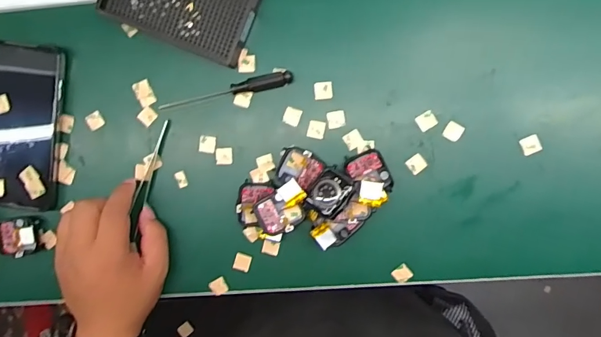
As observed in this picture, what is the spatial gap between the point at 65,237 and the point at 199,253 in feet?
0.40

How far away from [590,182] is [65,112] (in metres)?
0.51

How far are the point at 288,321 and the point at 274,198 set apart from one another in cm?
11.8

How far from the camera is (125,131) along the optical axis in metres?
0.44

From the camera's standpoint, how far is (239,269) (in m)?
0.43

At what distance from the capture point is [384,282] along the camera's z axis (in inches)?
16.57

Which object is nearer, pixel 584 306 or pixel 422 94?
pixel 422 94

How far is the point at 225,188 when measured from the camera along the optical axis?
42.2 cm

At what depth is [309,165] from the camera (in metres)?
0.40

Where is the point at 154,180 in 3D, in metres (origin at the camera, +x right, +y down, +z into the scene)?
(-0.146, 0.012, 0.425)

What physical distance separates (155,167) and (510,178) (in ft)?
1.13

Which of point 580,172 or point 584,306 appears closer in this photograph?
point 580,172

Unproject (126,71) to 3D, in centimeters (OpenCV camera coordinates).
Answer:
(-17.8, -9.9, 43.5)

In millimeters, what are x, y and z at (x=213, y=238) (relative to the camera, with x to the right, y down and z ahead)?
(-88, 70, 427)

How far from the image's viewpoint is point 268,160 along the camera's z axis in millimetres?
416

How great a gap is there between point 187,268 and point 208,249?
30 mm

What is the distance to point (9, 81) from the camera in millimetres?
421

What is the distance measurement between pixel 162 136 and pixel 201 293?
0.532ft

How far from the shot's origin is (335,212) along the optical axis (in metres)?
0.39

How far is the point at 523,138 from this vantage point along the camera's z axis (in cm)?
39.9

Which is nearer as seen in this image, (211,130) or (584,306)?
(211,130)
